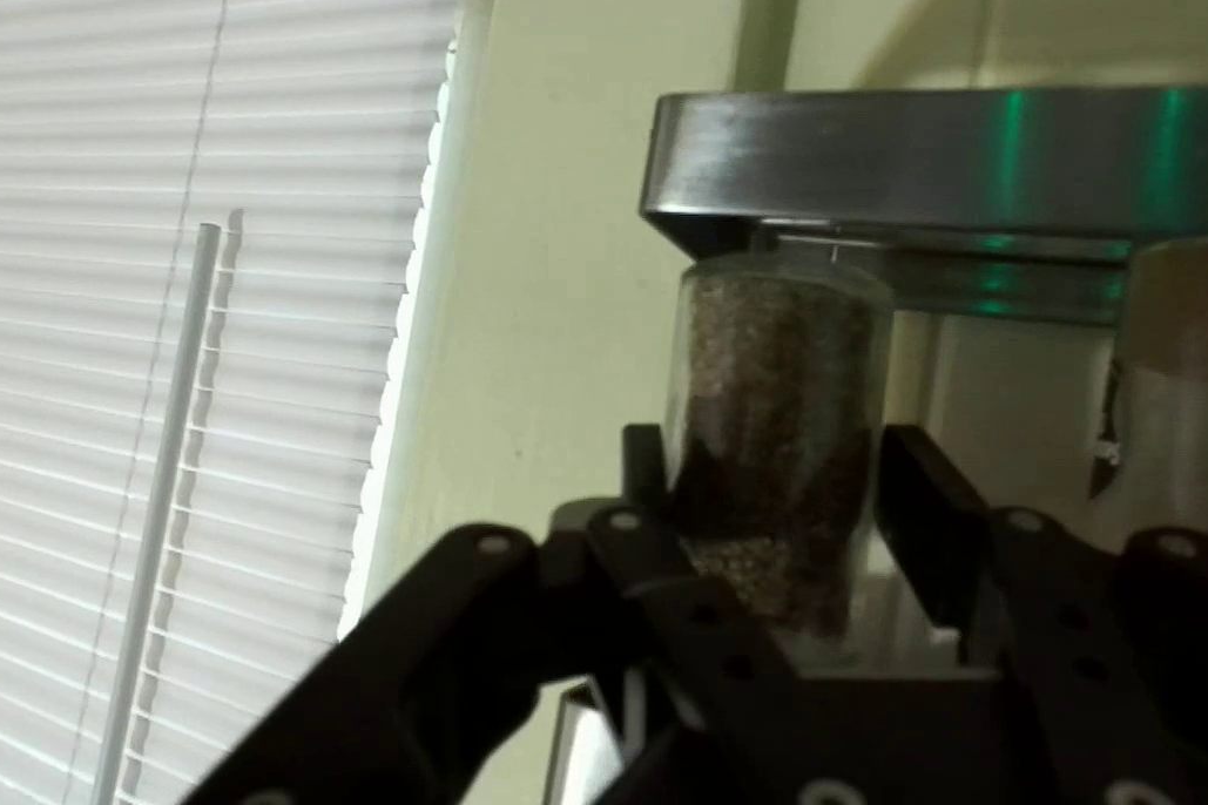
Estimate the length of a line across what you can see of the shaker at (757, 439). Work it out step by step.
Actual size ≈ 3.8 cm
Endpoints: (662, 427), (873, 454)
Size in pixels = √((873 - 662)² + (454 - 427)²) = 213 px
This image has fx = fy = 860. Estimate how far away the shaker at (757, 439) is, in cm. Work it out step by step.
Depth = focal length · actual size / size in pixels = 860 · 3.8 / 213 = 15.3 cm
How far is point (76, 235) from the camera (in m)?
0.516
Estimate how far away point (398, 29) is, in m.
0.427
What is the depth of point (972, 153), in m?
0.153
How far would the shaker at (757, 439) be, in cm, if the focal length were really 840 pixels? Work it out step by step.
Depth = focal length · actual size / size in pixels = 840 · 3.8 / 213 = 15.0 cm
